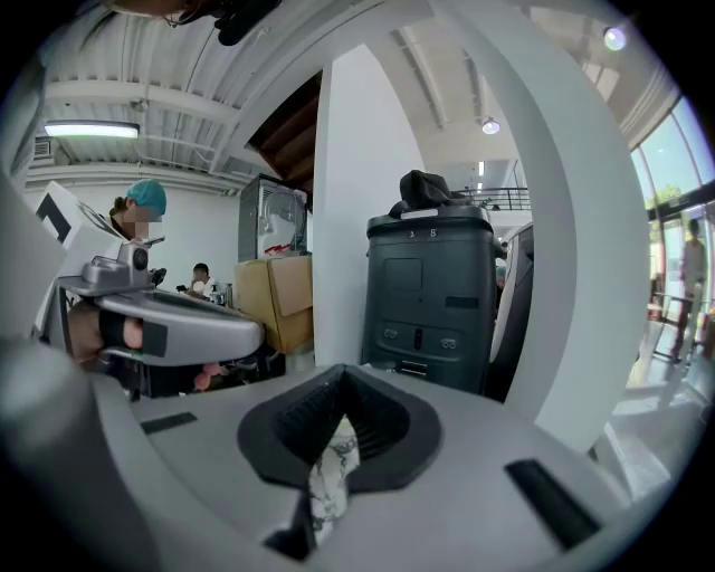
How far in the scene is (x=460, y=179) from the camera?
13.466 feet

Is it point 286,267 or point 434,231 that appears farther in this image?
point 286,267

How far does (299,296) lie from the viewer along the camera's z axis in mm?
781

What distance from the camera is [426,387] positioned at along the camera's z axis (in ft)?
0.238

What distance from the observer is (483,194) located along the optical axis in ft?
12.846

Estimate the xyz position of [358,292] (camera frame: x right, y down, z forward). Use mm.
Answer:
(50, 52, 984)

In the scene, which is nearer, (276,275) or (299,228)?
(276,275)

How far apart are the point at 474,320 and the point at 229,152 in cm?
276.9

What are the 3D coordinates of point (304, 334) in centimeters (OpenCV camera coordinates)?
(-23.5, 26.8, 84.5)

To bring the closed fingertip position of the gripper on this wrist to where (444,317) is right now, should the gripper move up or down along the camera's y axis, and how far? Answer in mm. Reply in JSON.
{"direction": "down", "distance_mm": 71}

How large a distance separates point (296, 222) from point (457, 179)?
207.64 inches

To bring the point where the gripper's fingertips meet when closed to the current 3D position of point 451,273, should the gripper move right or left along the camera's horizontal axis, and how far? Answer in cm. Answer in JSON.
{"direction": "right", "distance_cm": 36.5}

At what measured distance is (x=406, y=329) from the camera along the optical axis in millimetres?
633

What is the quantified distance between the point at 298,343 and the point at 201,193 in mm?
3125

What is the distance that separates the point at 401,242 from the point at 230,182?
115.32 inches

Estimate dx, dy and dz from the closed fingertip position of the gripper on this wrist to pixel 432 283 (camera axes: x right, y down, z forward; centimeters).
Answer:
(30.8, -5.4, 46.5)

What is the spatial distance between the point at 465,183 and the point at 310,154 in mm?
4909

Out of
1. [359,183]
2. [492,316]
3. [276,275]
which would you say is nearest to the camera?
[492,316]

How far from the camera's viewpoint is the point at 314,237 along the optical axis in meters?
0.798

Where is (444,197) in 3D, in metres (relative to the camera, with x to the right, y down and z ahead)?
(0.391, -0.357, 0.601)

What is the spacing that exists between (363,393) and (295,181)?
8.488 feet

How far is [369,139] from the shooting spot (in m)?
1.019

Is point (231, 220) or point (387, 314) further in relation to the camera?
point (231, 220)

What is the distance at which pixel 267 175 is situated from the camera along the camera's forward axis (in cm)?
130.8

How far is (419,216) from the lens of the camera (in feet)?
1.727

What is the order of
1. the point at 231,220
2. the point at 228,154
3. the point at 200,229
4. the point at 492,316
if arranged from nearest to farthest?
the point at 492,316
the point at 228,154
the point at 200,229
the point at 231,220

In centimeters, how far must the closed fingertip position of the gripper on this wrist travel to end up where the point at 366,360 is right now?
73.9
